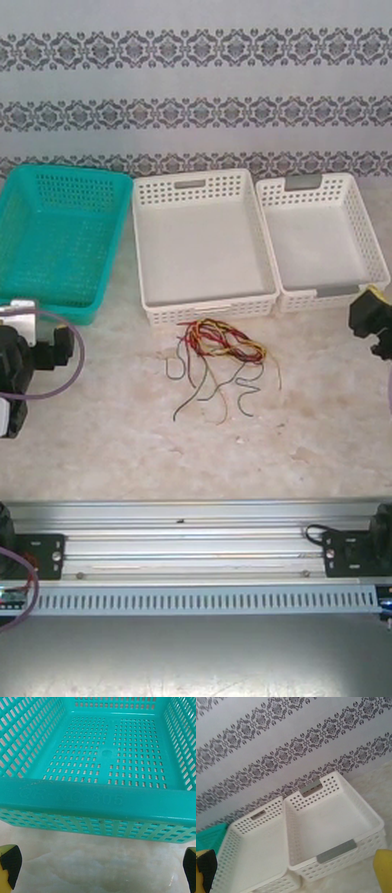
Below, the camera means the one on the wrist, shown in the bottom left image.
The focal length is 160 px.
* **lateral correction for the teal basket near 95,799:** 0.3 centimetres left
